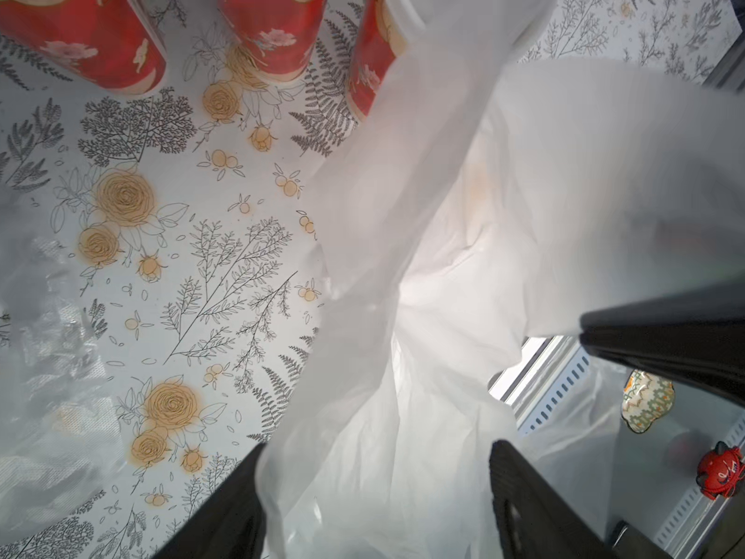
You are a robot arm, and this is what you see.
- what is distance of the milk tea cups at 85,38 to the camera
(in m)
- Seen from the camera, the milk tea cups at 85,38 lie at a depth of 0.159 meters.
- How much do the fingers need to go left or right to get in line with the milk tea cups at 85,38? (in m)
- The lateral move that lines the hand up with the milk tea cups at 85,38 is 0.148 meters left.
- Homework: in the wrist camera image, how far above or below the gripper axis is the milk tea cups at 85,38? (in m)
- In end-effector coordinates, the vertical delta from the gripper's pointing axis to the milk tea cups at 85,38 is 0.118 meters up.
